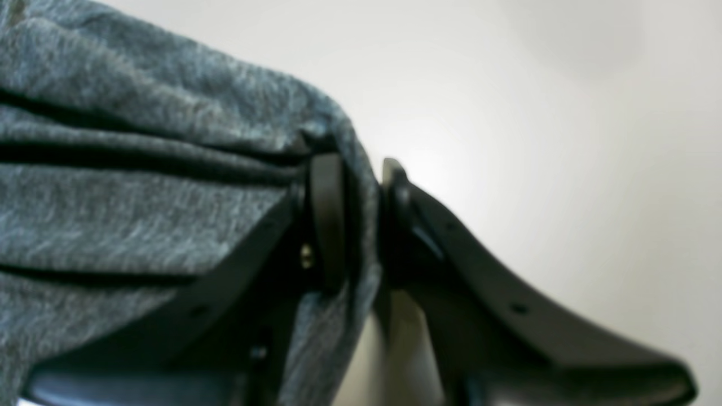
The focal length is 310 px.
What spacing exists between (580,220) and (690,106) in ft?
0.281

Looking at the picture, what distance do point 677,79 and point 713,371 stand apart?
0.127 meters

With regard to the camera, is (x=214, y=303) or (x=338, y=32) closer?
(x=214, y=303)

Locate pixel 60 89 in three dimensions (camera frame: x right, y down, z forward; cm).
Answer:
(-11.6, -4.4, 11.7)

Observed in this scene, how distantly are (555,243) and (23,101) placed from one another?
21.5 cm

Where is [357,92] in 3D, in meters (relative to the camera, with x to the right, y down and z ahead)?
(-0.002, -0.048, 0.135)

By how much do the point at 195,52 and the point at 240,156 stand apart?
0.047m

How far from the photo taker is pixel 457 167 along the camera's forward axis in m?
0.126

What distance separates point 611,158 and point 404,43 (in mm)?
103

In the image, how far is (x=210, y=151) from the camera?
117 mm

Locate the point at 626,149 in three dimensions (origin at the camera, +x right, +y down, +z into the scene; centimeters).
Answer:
(11.3, -2.3, 13.2)

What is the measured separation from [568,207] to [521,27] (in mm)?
91

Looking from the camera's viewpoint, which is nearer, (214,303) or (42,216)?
(214,303)

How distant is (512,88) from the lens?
13.9 centimetres

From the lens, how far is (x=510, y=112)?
0.135 metres

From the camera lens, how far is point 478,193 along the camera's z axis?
12.3cm

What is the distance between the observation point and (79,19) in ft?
0.405

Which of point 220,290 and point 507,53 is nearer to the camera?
point 220,290

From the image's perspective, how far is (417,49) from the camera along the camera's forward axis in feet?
0.469

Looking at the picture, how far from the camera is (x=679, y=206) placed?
0.124m

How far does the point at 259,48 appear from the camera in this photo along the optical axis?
139mm
